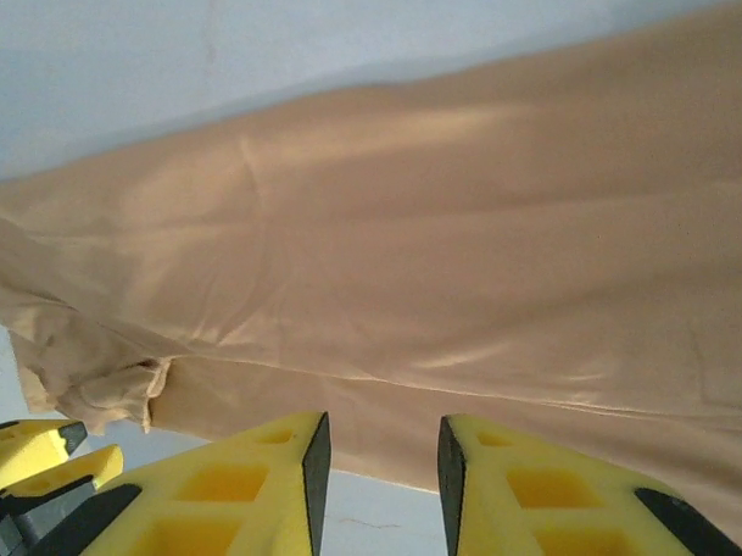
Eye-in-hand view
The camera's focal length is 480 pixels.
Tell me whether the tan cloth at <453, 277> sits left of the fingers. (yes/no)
no

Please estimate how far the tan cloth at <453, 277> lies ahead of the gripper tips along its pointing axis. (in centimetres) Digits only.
10.0

